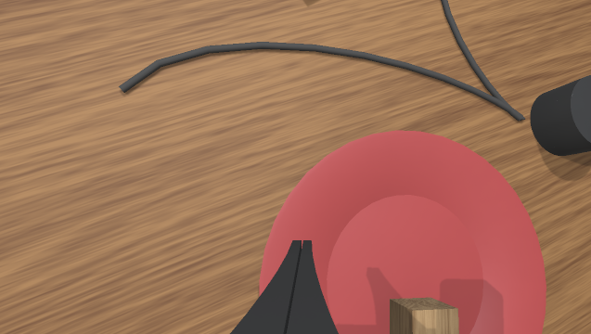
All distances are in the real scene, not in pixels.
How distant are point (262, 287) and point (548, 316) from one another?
22.3 centimetres

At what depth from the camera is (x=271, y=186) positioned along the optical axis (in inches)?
9.27

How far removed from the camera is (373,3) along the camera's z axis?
0.879 ft

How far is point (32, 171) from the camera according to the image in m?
0.212

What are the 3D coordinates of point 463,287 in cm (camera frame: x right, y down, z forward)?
(12.0, 8.6, 24.6)

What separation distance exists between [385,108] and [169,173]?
6.13 inches

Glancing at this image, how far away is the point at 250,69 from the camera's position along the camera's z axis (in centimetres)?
24.4

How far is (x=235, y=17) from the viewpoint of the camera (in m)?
0.247

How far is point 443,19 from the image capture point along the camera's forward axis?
27.8 centimetres

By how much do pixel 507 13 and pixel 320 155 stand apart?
0.209 metres

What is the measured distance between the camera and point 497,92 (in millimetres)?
272

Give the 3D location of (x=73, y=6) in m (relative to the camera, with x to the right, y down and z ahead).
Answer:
(-0.137, -0.100, 0.229)

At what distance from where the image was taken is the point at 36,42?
0.729ft
